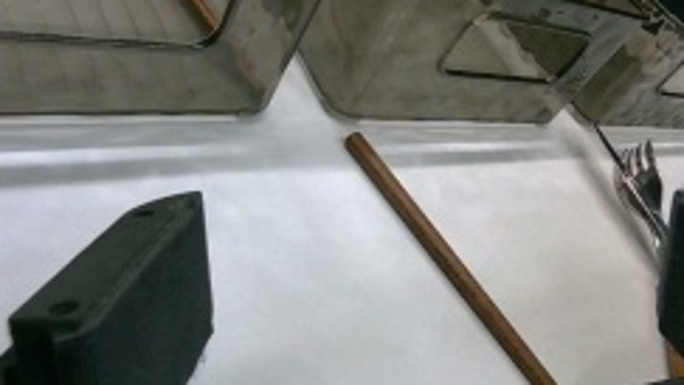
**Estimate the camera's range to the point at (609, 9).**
0.263 m, roughly.

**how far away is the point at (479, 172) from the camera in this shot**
Somewhere near 0.274 m.

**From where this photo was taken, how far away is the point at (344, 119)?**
I'd estimate 0.256 m.

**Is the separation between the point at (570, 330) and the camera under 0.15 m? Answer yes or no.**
No.

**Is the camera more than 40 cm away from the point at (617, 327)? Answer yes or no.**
No.

